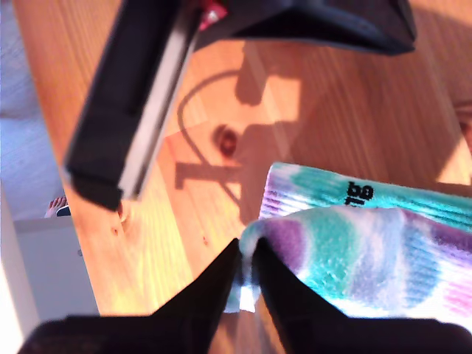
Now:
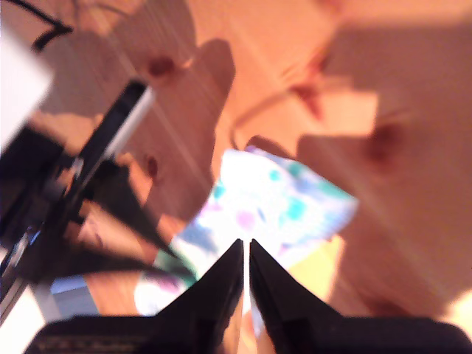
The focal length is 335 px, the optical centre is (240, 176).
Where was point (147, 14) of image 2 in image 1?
out of view
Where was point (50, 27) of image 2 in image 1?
out of view
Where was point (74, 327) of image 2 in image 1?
on the gripper
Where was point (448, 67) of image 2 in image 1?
out of view
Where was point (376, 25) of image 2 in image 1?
out of view
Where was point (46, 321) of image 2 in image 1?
[8, 275]
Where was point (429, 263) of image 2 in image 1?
out of view
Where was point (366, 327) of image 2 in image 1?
on the gripper
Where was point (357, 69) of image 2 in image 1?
out of view
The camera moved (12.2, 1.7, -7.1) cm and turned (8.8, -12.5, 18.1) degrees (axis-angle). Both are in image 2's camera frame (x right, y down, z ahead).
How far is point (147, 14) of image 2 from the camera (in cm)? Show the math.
Same point in image 1: out of view, so can't triangulate
Depth ≈ 29.2 cm
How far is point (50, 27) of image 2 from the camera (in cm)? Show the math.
Same point in image 1: out of view, so can't triangulate
Depth ≈ 36.3 cm
